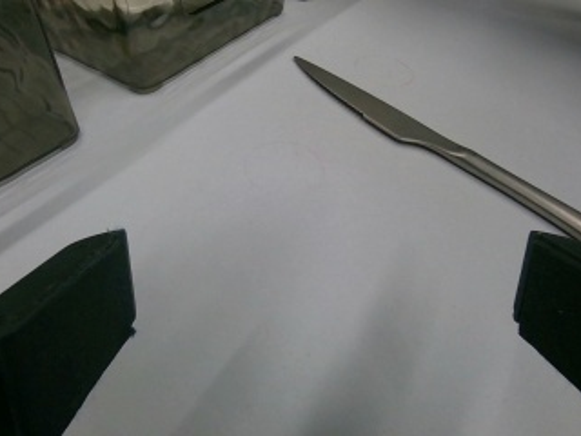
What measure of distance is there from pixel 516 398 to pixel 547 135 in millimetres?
171

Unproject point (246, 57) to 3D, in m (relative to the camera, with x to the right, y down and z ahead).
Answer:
(-0.029, -0.105, 0.258)

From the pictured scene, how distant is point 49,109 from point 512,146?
24.2 cm

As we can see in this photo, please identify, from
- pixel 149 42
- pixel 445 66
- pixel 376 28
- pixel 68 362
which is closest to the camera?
pixel 68 362

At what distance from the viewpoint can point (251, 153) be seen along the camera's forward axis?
201 millimetres

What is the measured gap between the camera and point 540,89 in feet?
0.89

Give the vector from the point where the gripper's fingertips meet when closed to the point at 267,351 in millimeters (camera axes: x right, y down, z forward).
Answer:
(-17, 39, 25)

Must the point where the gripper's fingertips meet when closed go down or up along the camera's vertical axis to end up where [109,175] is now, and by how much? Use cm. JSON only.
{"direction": "up", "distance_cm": 2.7}

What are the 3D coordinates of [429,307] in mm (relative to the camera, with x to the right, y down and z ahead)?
(55, 36, 156)

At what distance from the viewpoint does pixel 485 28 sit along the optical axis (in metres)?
0.33

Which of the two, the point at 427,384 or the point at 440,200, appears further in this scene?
the point at 440,200

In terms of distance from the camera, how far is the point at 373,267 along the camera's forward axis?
0.17 m

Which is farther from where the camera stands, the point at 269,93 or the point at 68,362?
the point at 269,93

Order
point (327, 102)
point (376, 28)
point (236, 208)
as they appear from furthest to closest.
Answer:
1. point (376, 28)
2. point (327, 102)
3. point (236, 208)

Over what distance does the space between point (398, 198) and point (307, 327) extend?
8.2 centimetres

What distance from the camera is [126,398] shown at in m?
0.12

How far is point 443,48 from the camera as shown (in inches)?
11.67

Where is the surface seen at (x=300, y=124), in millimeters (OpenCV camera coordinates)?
(6, -52, 220)

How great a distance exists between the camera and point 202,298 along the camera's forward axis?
14.8cm

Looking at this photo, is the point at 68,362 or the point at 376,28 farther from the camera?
the point at 376,28

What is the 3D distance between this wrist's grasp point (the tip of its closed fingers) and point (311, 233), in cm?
6.0

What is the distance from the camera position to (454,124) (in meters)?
0.24

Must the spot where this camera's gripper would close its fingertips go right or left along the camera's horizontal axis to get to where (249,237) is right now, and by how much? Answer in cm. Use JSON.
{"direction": "left", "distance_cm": 2.7}

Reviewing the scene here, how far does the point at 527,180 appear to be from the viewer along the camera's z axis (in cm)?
21.0

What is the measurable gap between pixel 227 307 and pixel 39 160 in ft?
0.38

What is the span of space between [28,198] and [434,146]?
199 millimetres

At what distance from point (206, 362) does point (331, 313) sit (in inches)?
1.93
